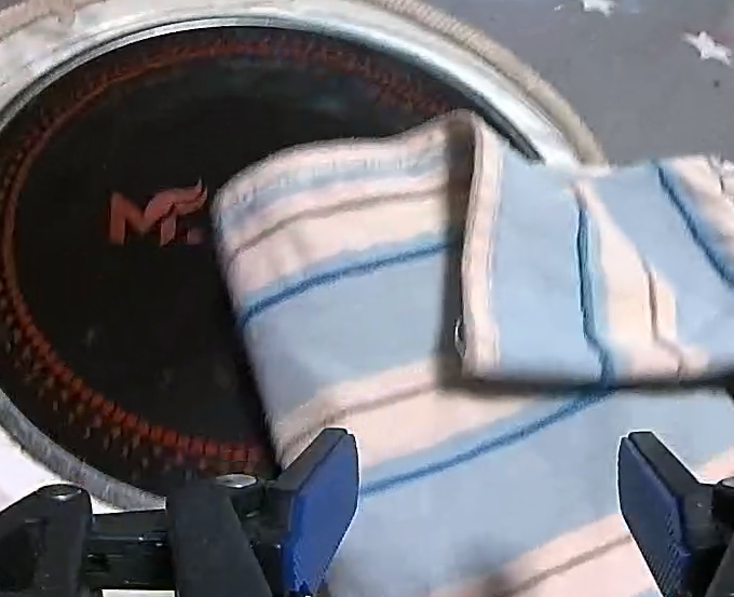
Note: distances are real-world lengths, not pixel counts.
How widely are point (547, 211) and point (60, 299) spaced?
166 mm

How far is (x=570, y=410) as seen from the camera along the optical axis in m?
0.24

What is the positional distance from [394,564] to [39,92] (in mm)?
233

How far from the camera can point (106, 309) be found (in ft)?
0.83

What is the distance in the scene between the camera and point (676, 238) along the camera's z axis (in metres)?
0.28

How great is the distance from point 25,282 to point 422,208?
5.40 inches

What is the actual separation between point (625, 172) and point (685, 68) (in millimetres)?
140

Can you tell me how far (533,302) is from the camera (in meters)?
0.24

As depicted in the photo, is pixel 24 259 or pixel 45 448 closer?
pixel 45 448

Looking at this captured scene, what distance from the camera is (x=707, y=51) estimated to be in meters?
0.41

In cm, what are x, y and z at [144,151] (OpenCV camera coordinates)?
(-8.7, -5.5, 29.6)

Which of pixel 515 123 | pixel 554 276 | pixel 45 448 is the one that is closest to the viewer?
pixel 45 448

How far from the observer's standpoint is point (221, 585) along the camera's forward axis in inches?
3.17

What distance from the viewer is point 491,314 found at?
233mm

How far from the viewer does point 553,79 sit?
0.36 m

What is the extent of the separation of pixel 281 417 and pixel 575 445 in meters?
0.09

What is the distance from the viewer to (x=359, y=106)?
1.078 ft

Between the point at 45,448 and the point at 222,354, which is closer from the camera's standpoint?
the point at 45,448

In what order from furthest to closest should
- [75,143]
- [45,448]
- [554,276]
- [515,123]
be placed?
[515,123], [75,143], [554,276], [45,448]

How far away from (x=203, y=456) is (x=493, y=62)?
0.23 metres

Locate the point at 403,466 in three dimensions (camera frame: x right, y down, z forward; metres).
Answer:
(0.009, 0.047, 0.221)

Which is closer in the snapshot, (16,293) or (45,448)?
(45,448)

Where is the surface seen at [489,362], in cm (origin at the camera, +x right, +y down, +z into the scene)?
(3.5, 1.8, 22.6)
